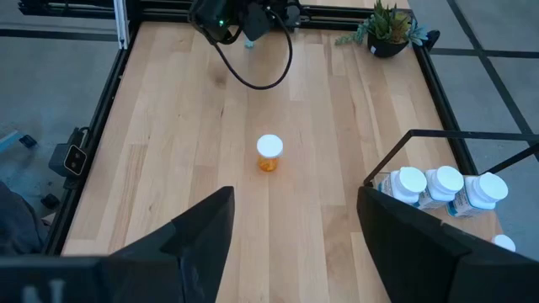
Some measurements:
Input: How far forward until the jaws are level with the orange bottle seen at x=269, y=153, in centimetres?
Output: 33.7cm.
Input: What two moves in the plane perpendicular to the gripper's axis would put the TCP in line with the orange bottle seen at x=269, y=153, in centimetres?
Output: Left by 1.0cm / down by 11.4cm.
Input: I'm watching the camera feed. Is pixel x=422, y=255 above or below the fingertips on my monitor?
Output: Below.
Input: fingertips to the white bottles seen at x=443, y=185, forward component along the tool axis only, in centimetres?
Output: 24.6cm.
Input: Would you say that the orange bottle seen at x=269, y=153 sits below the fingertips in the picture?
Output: No.
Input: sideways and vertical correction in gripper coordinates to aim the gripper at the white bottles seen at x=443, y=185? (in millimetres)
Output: Right by 237mm / down by 127mm.
